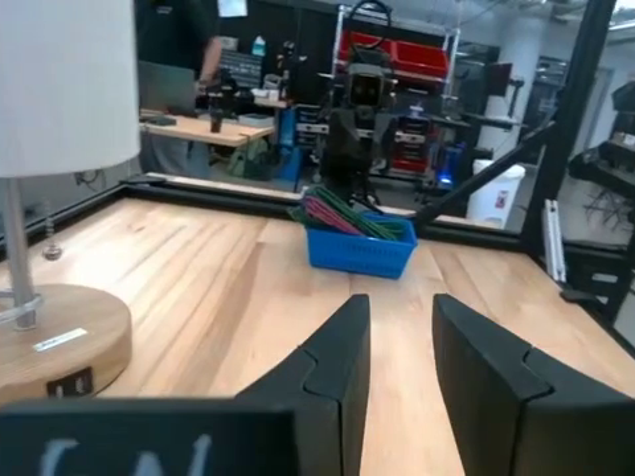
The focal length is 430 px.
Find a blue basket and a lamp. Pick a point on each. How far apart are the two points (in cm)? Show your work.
Blue basket: at (363, 255), depth ≈ 57.6 cm
Lamp: at (36, 54), depth ≈ 21.6 cm
Gap across the image ≈ 20.1 cm
Depth gap = 57.6 - 21.6 = 36.0 cm
Straight-line distance = sqrt(gap across the image^2 + depth gap^2) = sqrt(20.1^2 + 36.0^2) = 41.2 cm
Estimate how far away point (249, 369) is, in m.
0.37
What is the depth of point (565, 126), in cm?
71.8
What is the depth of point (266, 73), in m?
4.52
